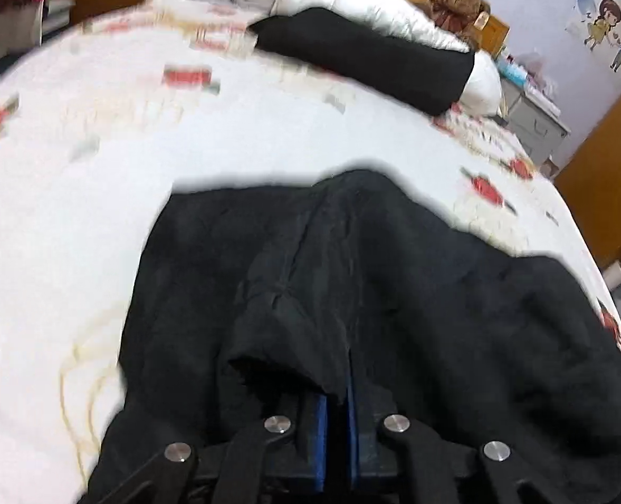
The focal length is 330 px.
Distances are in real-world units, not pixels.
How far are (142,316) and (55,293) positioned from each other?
103 mm

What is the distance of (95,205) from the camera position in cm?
24.9

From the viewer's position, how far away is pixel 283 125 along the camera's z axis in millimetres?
440

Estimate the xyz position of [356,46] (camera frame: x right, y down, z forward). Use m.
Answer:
(0.100, -0.488, 0.651)

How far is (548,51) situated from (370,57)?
4.891 ft

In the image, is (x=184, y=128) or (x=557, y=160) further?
(x=557, y=160)

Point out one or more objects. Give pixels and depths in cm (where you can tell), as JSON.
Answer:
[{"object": "teddy bear", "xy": [460, 2]}, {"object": "large black padded jacket", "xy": [445, 292]}, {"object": "black cushion", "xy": [371, 55], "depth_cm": 66.0}]

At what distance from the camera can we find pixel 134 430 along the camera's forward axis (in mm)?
117

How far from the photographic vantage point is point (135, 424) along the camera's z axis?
120 millimetres

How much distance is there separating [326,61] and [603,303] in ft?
2.770

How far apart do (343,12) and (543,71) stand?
1.319m

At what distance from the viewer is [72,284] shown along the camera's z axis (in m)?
0.195

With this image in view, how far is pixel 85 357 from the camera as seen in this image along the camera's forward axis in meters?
0.166

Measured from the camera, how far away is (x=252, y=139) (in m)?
0.390

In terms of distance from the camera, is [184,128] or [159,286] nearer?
[159,286]

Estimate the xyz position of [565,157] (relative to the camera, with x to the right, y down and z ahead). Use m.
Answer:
(1.782, -0.714, 1.709)

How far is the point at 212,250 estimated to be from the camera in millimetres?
181

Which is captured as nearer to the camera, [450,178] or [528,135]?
[450,178]
